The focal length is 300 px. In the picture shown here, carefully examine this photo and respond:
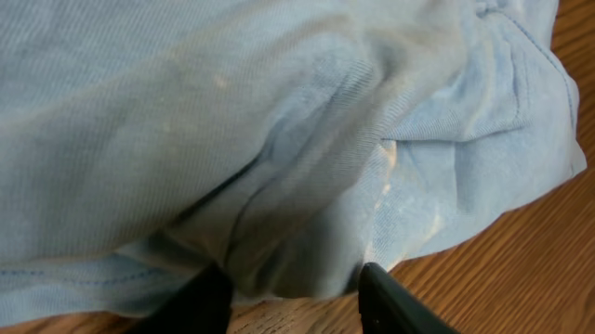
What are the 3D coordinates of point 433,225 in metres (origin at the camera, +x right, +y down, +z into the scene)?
(0.052, 0.022, 0.116)

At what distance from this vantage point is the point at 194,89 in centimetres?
8.6

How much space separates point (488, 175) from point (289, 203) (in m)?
0.093

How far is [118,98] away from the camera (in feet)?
0.265

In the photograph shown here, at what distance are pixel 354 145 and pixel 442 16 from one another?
82 mm

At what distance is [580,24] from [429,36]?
0.179 meters

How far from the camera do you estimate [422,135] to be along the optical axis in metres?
0.116

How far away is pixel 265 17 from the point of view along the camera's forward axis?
97mm

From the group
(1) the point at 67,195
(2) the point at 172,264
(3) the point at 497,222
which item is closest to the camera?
(1) the point at 67,195

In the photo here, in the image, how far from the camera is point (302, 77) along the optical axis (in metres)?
0.096

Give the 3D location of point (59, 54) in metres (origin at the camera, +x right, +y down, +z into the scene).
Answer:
(-0.067, -0.032, 0.084)

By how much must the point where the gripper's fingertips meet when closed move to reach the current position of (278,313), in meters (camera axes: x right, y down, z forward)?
(-0.007, 0.026, 0.029)

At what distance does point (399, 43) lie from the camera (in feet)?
0.357

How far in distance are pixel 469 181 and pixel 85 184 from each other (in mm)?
137

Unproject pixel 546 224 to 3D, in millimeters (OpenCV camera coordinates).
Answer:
(144, 33, 174)

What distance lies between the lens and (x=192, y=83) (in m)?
0.086

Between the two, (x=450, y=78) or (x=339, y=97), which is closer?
(x=339, y=97)

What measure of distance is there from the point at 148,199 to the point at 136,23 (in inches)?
2.08

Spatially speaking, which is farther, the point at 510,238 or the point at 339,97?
the point at 510,238

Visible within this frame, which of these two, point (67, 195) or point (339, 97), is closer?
point (67, 195)

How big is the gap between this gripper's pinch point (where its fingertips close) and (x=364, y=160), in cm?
4.2

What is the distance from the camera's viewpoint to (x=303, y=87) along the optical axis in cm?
9.6

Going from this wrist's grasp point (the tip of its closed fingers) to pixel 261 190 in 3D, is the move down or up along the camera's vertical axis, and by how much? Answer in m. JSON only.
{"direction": "up", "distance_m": 0.027}

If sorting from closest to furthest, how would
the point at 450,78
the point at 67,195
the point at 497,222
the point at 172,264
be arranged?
the point at 67,195 < the point at 172,264 < the point at 450,78 < the point at 497,222

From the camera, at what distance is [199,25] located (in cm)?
9.3

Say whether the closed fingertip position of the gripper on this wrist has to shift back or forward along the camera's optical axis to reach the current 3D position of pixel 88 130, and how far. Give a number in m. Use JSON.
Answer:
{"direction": "back", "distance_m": 0.018}
